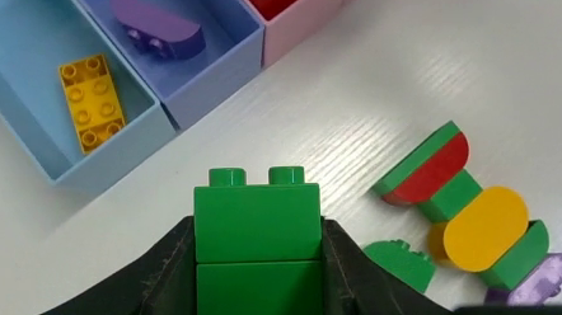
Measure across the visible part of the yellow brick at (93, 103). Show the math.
True size ~ 3.3 cm
Opposite edges: (69, 111), (117, 96)
Apparent size = sqrt((117 - 69)**2 + (111 - 96)**2) = 50 px
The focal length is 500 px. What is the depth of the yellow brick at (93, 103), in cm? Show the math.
Depth = focal length * true size / apparent size = 500 * 3.3 / 50 = 33.0 cm
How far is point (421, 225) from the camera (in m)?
0.344
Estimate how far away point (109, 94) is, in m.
0.324
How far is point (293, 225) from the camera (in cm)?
12.4
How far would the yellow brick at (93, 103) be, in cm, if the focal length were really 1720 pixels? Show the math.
Depth = focal length * true size / apparent size = 1720 * 3.3 / 50 = 113.5 cm
